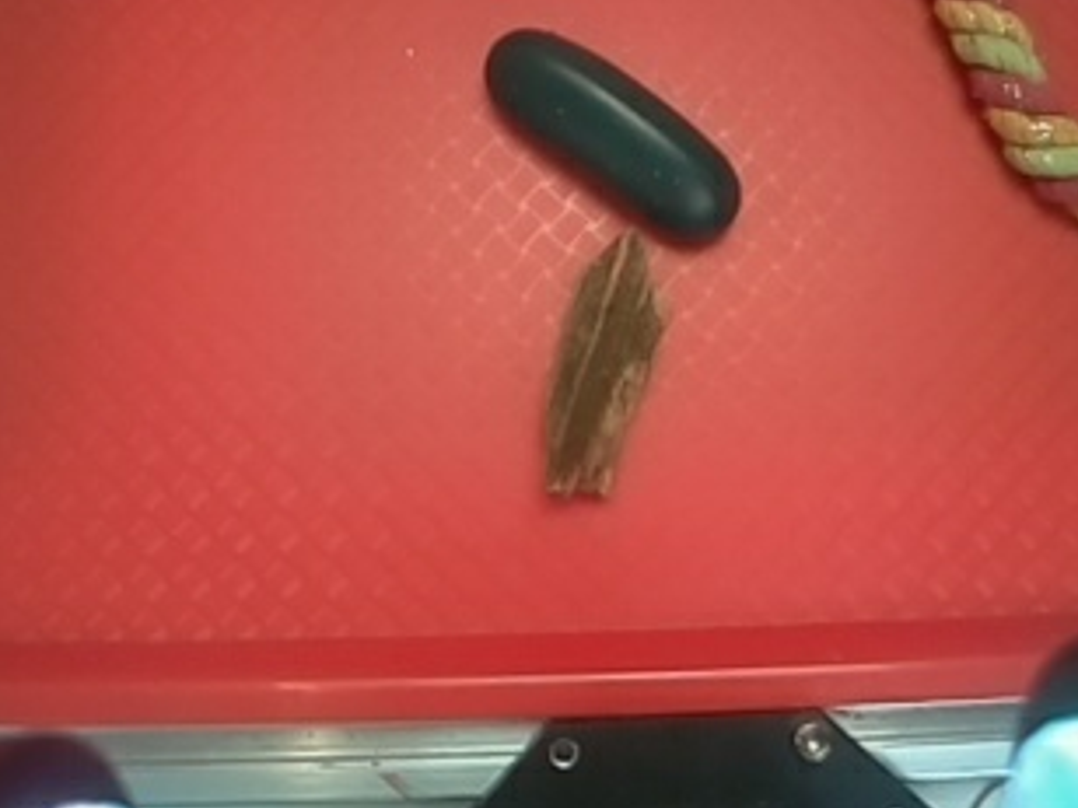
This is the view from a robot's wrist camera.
How wide is the wood chip from the gripper's point of view?
1: 0.024 meters
2: 0.013 meters
3: 0.007 meters
4: 0.004 meters
1
how long the wood chip is?
1: 0.154 meters
2: 0.102 meters
3: 0.232 meters
4: 0.068 meters
4
